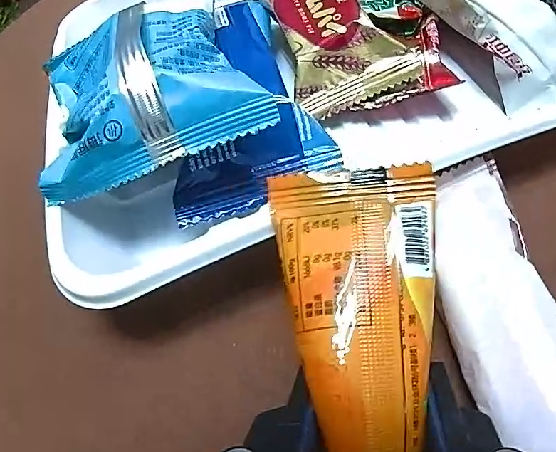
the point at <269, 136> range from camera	15.4 centimetres
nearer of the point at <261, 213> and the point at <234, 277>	The point at <261, 213>
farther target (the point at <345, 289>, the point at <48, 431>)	The point at <48, 431>
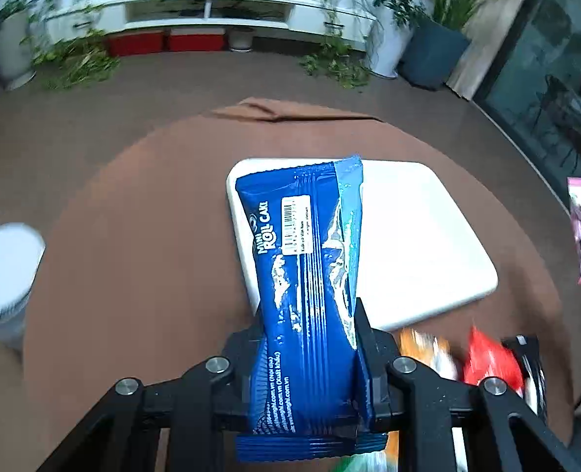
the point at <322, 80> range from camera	176.6 centimetres
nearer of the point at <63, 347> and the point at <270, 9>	The point at <63, 347>
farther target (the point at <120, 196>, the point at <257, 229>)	The point at <120, 196>
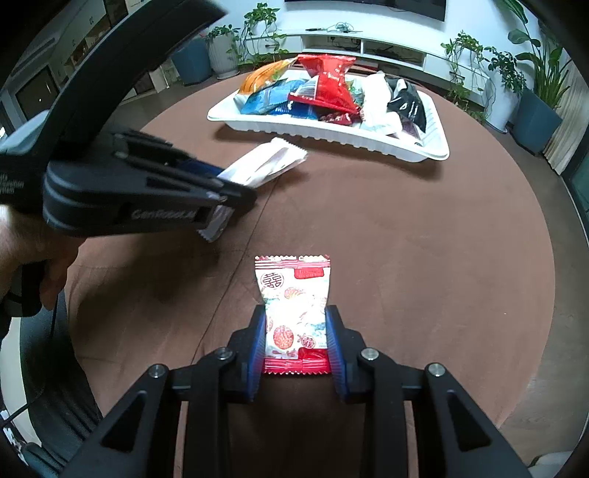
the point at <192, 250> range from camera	17.6 centimetres
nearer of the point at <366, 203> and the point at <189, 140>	The point at <366, 203>
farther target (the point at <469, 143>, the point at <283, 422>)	The point at <469, 143>
